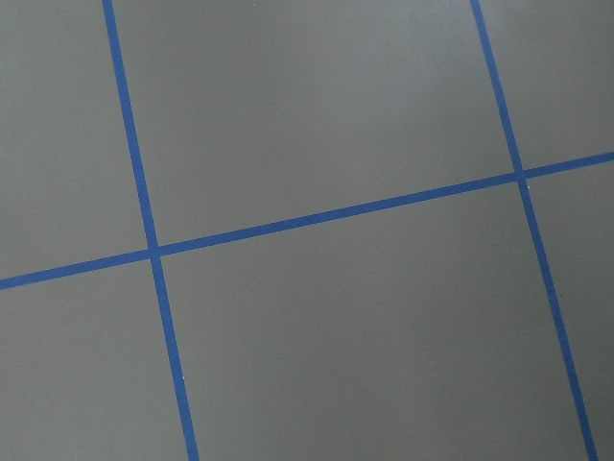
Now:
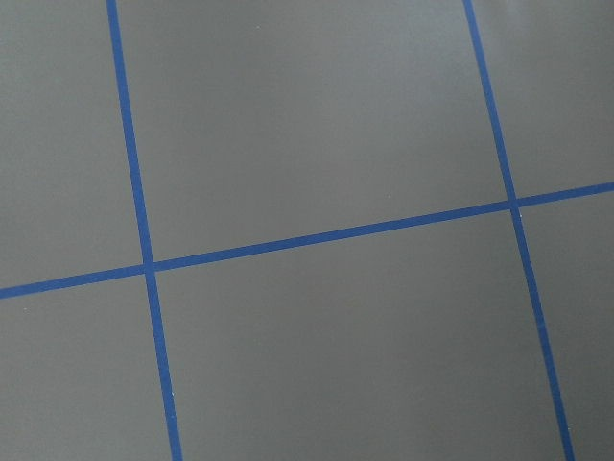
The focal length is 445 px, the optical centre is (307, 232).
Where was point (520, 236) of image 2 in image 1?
[528, 208]
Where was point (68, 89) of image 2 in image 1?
[64, 74]
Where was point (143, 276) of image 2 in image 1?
[148, 260]
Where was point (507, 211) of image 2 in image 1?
[515, 183]
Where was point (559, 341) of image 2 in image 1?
[571, 312]
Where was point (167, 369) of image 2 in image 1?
[177, 353]
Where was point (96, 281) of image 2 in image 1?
[101, 268]
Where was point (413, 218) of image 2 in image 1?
[420, 193]
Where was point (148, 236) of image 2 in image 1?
[152, 221]
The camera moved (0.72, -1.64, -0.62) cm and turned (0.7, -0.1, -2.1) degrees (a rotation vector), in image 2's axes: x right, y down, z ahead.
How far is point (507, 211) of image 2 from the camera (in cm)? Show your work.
Same point in image 1: (515, 183)
Lens distortion: small
Without the rotation = (515, 183) rotated by (-0.7, 0.1, 2.1) degrees = (517, 196)
Shift in y = 196 - 211 = -15 px
Pixels from centre = 196 - 232 = -36 px
Depth = (focal length · move down - pixels from centre · move ahead) / shift = (445 · (-1.64) - (-36) · (-0.62)) / (-15) = (-729.8 - 22.32) / (-15) = -752.12 / (-15) = 50.1 cm
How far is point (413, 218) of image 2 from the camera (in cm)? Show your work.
Same point in image 1: (420, 193)
Lens distortion: small
Without the rotation = (420, 193) rotated by (-0.7, 0.1, 2.1) degrees = (422, 203)
Shift in y = 203 - 218 = -15 px
Pixels from centre = 203 - 232 = -29 px
Depth = (focal length · move down - pixels from centre · move ahead) / shift = (445 · (-1.64) - (-29) · (-0.62)) / (-15) = (-729.8 - 17.98) / (-15) = -747.78 / (-15) = 49.9 cm
